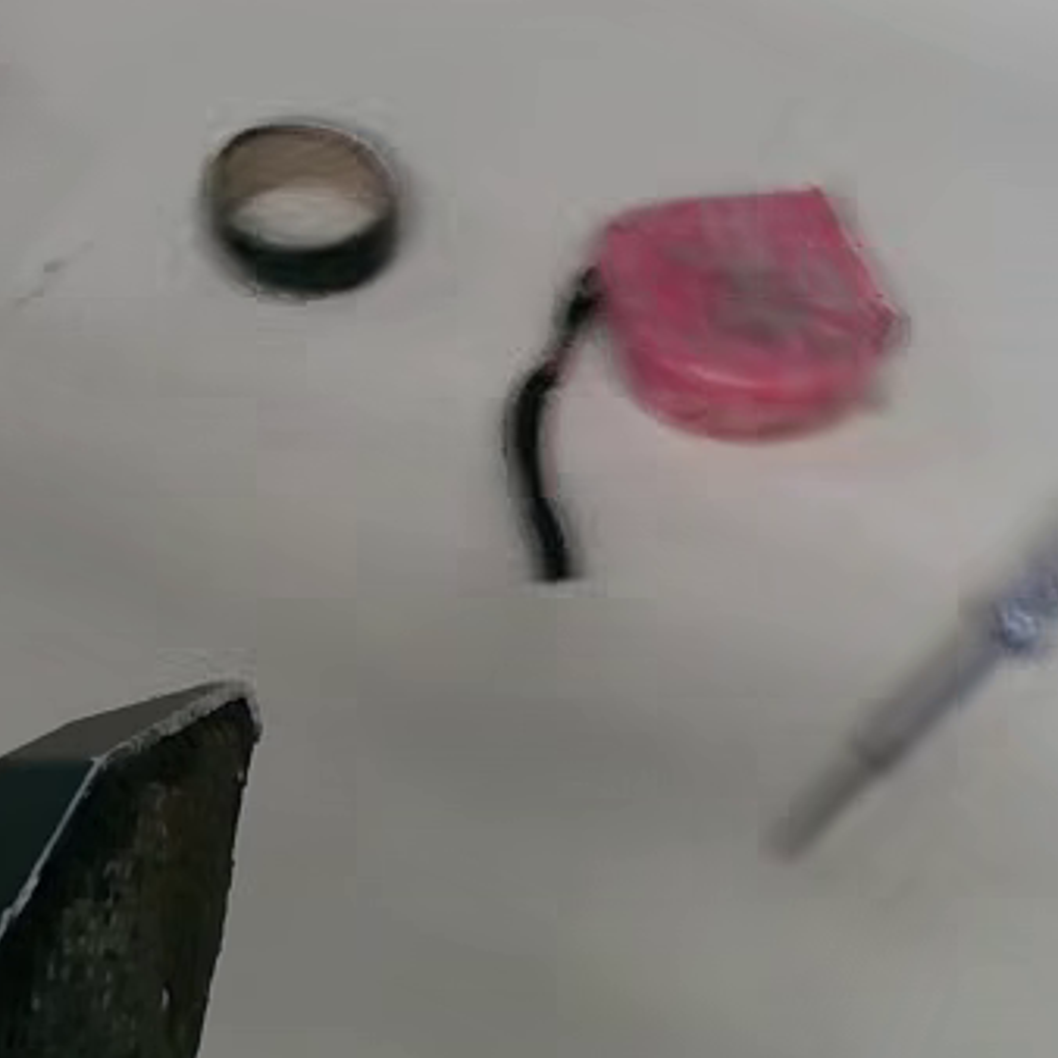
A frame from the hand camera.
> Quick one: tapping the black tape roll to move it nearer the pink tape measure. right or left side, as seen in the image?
Left
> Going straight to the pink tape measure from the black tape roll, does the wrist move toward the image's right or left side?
Right
